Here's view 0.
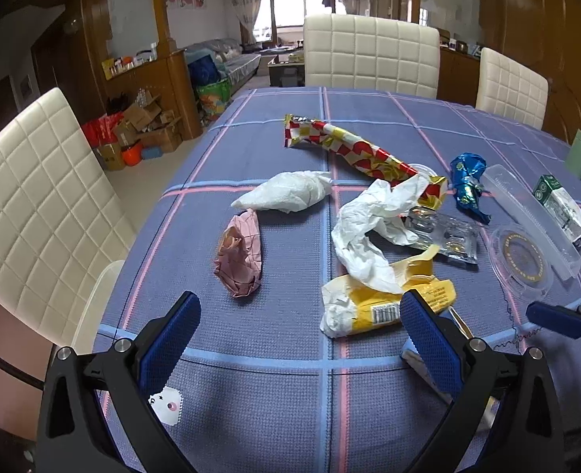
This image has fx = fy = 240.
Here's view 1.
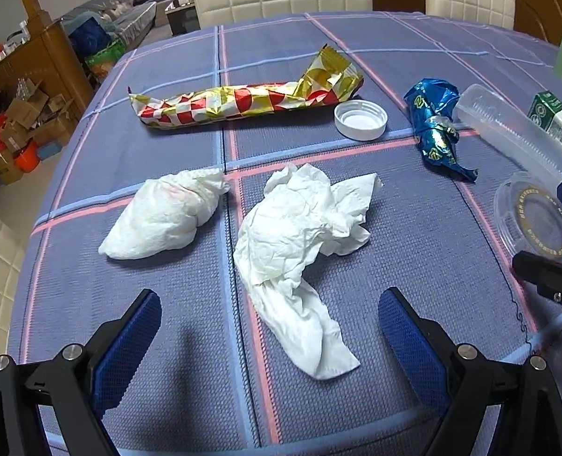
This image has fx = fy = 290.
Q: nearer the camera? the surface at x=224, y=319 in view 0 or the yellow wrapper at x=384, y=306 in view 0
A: The yellow wrapper at x=384, y=306 in view 0
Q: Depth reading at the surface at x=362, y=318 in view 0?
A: 12.5 cm
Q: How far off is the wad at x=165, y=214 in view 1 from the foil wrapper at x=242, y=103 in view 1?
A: 10.8 cm
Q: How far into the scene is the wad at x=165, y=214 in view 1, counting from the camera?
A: 14.1 cm
